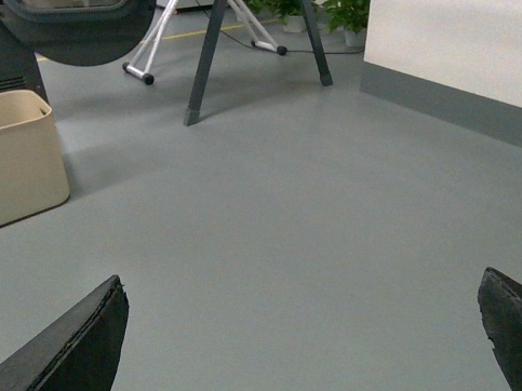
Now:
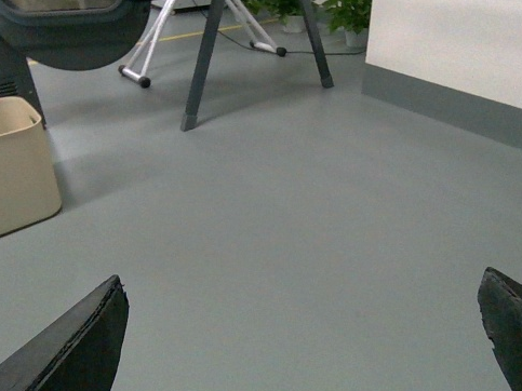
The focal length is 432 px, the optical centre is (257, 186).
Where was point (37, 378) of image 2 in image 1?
on the gripper
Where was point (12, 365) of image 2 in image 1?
on the gripper
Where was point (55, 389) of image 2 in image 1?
on the gripper
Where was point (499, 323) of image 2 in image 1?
on the gripper
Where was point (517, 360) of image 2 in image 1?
on the gripper
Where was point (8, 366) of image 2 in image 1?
on the gripper
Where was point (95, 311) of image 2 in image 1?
on the gripper
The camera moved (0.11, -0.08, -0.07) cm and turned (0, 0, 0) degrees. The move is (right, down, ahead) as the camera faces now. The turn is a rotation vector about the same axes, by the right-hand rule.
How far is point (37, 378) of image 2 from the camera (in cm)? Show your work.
Same point in image 1: it moves with the camera, so can't triangulate
Depth ≈ 6.8 cm
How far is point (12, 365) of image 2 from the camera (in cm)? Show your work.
Same point in image 1: it moves with the camera, so can't triangulate
Depth ≈ 7.1 cm
